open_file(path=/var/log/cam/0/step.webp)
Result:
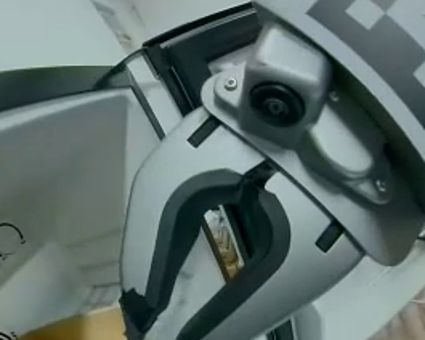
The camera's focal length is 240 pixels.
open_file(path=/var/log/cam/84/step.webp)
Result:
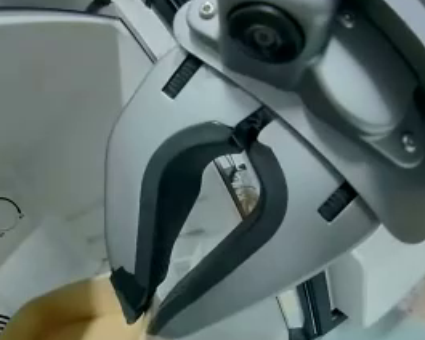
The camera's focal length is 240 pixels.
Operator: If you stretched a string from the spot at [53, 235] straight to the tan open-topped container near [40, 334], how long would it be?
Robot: Roughly 0.139 metres.
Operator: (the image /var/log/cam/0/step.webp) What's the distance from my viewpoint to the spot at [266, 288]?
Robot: About 0.109 metres.
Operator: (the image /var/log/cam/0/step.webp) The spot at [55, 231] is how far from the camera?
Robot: The depth is 0.254 metres.
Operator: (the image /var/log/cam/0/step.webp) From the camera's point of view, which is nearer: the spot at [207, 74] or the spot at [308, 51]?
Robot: Looks like the spot at [308, 51].
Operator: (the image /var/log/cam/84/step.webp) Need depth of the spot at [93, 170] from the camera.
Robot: Roughly 0.221 metres.
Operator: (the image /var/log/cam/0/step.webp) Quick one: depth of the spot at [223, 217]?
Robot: About 0.235 metres.
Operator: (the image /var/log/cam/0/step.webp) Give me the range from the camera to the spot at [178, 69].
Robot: It's 0.196 metres away.
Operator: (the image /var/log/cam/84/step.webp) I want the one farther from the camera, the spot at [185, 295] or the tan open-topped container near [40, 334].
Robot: The tan open-topped container near [40, 334] is more distant.
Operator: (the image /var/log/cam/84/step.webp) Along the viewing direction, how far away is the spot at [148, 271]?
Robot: Roughly 0.104 metres from the viewpoint.
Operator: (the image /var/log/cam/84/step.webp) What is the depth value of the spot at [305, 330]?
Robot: That's 0.315 metres.
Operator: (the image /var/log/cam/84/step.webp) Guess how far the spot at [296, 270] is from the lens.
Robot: It's about 0.095 metres away.
